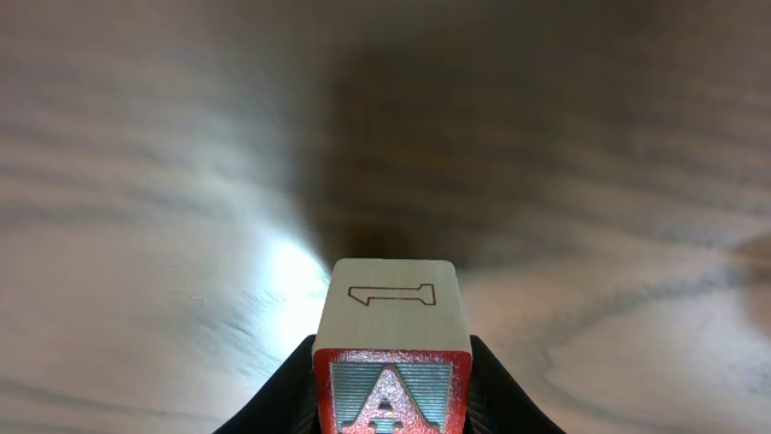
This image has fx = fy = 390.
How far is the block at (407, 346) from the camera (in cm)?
7.5
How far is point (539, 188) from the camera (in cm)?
10.4
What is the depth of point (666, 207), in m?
0.108
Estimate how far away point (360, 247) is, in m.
0.107
